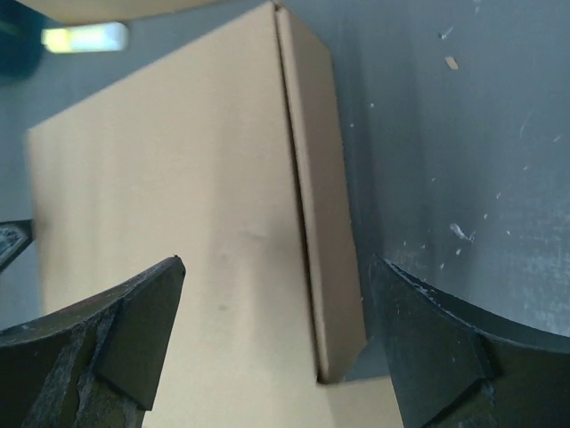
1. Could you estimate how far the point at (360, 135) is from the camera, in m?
About 0.211 metres.
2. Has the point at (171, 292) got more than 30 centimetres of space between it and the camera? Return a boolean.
False
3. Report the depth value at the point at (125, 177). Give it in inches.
9.0 inches or so.
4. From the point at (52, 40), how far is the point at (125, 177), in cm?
They're about 23.3 centimetres apart.
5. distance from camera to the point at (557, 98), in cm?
It's roughly 16.3 centimetres from the lens.
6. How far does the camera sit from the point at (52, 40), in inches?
Close to 13.7 inches.
